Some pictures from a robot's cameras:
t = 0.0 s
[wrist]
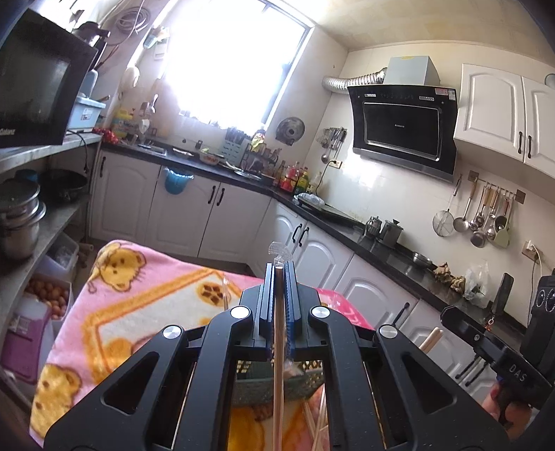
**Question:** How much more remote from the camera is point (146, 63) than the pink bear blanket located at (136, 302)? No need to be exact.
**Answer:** It's 0.8 metres deeper.

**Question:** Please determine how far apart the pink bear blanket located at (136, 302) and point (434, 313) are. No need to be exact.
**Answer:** Close to 0.9 metres.

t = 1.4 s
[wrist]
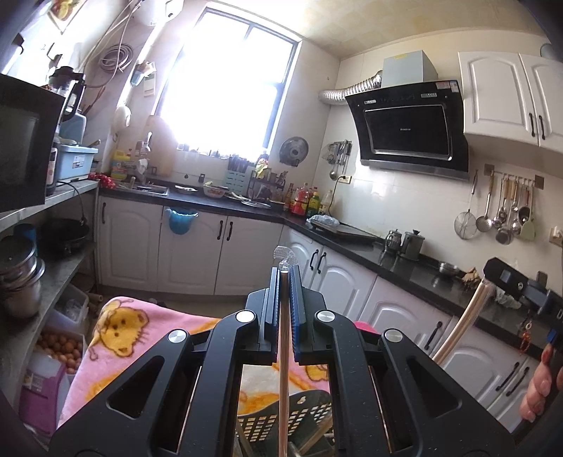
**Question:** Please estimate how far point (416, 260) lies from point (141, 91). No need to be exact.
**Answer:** ~2.3 metres

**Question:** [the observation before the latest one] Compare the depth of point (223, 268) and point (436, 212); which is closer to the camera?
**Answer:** point (436, 212)

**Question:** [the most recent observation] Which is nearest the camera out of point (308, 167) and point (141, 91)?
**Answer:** Going with point (141, 91).

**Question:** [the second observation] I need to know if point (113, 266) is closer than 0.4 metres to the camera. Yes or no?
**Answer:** no

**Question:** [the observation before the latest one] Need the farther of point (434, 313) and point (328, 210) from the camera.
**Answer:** Probably point (328, 210).

